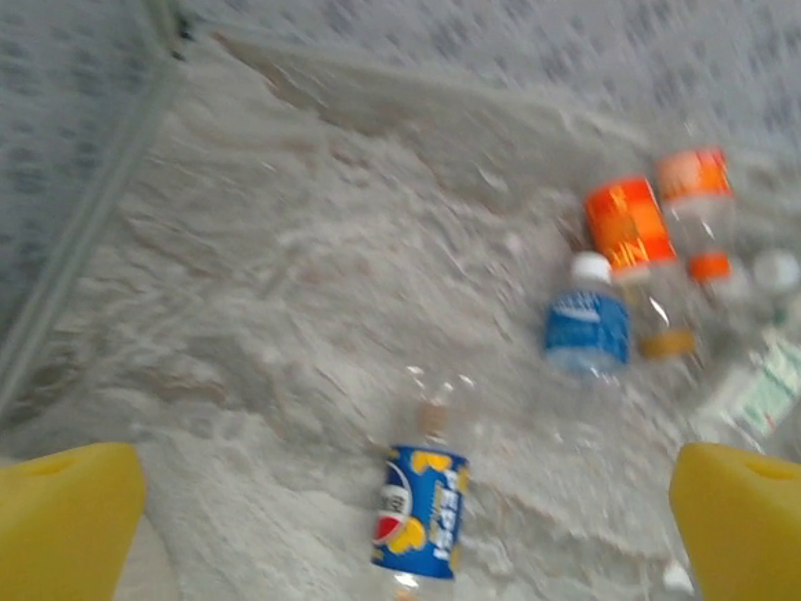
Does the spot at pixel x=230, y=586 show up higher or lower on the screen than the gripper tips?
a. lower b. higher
a.

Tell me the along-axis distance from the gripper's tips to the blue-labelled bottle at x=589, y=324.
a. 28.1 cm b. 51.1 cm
a.

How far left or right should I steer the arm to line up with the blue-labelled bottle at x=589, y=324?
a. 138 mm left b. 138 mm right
b.

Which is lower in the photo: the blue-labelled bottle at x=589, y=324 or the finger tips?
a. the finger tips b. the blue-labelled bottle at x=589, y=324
a.

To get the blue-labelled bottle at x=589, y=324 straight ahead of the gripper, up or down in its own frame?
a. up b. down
b.

